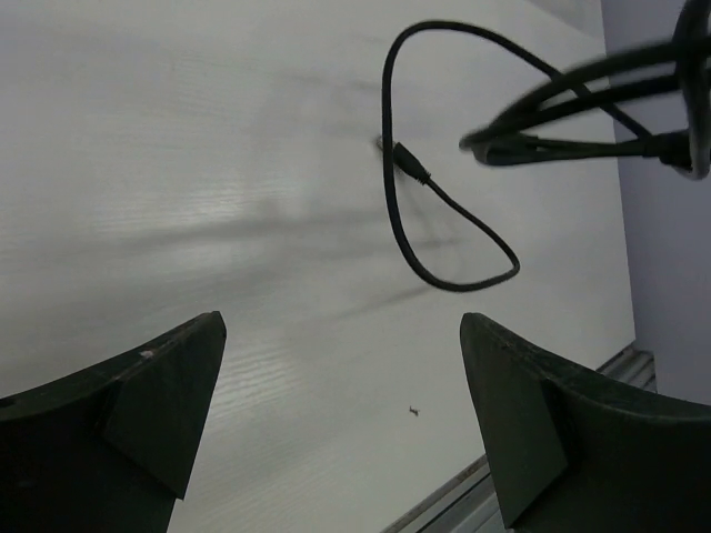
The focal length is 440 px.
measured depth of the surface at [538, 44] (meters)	0.508
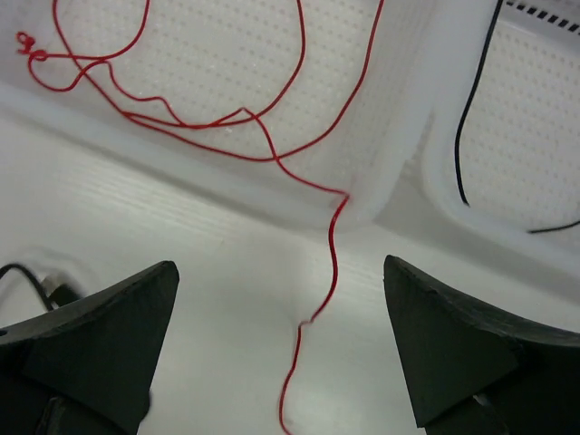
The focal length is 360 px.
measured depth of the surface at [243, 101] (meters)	0.314
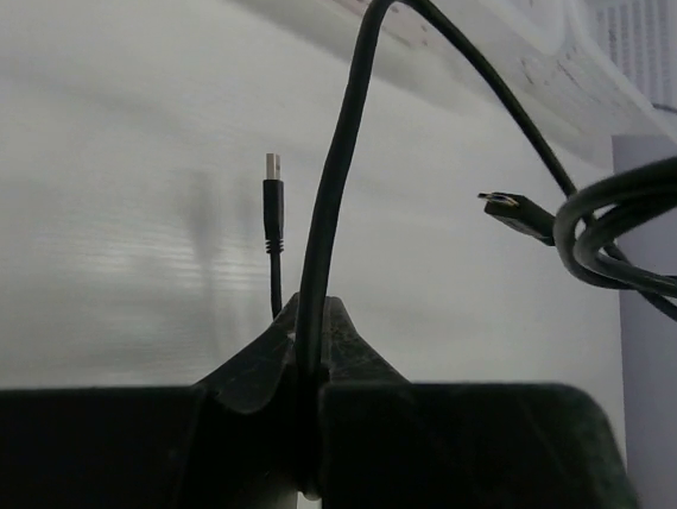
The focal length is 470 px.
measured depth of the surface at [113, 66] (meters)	0.220
